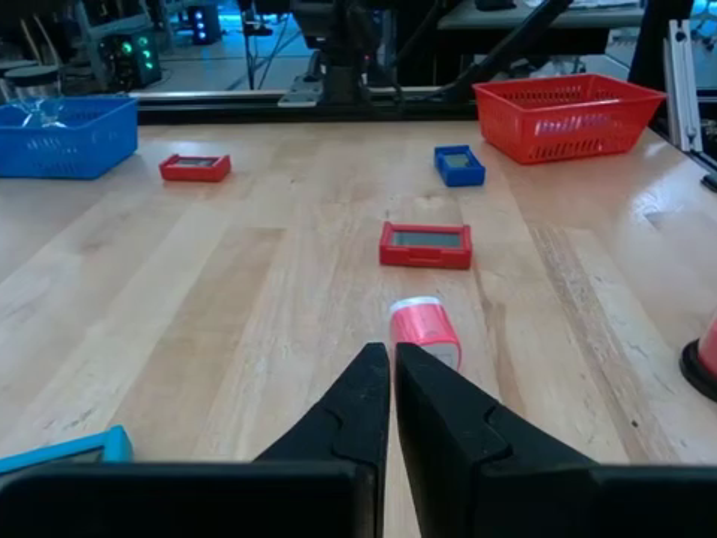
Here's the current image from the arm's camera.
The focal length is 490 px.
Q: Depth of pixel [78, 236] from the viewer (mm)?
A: About 383 mm.
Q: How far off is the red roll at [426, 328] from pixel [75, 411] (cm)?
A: About 17.8 cm.
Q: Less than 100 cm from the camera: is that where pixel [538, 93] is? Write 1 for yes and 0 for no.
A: 1
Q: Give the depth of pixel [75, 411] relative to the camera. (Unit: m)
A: About 0.232 m.
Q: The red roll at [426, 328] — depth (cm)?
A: About 23.6 cm.
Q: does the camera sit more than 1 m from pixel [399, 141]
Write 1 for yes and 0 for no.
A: 0
